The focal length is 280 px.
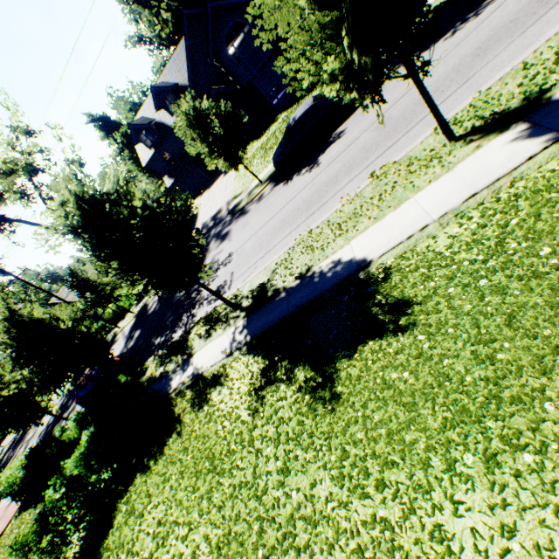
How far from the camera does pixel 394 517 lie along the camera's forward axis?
3021 mm

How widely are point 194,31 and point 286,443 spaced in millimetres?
35367

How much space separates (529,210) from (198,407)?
8.55m

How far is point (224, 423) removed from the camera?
662cm

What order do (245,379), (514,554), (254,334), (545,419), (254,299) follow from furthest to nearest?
(254,299) > (254,334) > (245,379) > (545,419) > (514,554)

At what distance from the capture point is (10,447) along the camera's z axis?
1565 inches

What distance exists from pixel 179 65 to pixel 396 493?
40329 mm

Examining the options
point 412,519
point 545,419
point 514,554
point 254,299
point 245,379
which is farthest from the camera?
point 254,299

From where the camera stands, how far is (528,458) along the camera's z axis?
2555 mm

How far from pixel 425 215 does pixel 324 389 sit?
13.4 ft

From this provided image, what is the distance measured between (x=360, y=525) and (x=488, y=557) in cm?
129

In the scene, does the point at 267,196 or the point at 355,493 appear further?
the point at 267,196

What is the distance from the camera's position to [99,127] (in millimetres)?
56875

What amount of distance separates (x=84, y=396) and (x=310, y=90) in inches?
1042

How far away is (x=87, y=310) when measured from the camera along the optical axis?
23859 mm

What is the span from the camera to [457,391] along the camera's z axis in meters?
3.35

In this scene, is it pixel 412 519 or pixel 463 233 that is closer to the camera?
pixel 412 519

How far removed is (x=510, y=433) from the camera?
2.77 metres

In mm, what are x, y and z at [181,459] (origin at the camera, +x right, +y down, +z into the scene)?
(-2401, 4406, 6828)

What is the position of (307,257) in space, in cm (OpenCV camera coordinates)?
(83, -67, 846)

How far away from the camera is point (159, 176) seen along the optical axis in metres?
65.1

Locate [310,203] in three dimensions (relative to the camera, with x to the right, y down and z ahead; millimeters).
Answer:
(1204, -2933, 10852)
